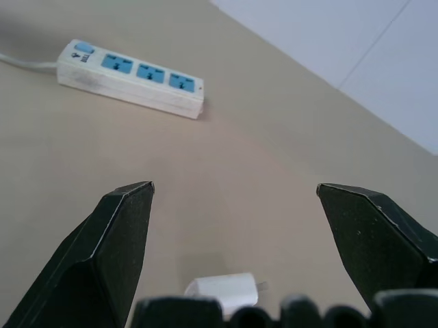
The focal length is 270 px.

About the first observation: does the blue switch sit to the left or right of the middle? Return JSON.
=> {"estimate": "left"}
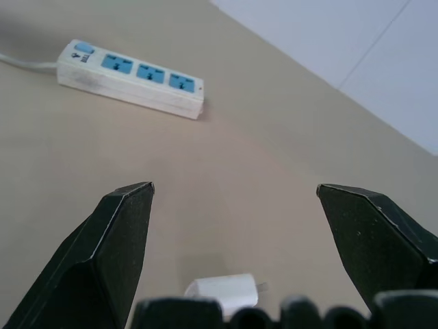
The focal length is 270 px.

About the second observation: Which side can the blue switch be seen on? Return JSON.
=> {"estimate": "left"}
